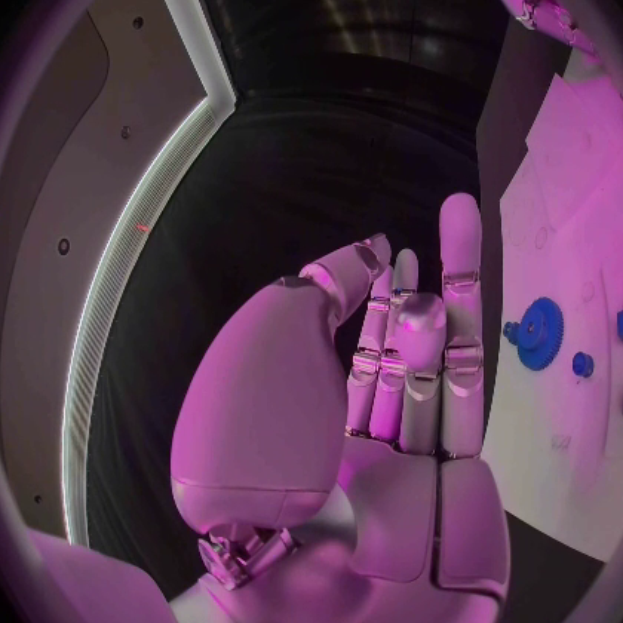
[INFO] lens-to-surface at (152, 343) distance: 29.7 inches.
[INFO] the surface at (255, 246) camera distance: 28.0 inches.
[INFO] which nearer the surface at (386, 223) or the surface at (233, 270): The surface at (386, 223).
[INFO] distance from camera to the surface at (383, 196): 24.7 inches.
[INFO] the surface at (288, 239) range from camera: 26.6 inches.
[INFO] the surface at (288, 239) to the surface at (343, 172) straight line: 12.1 inches.
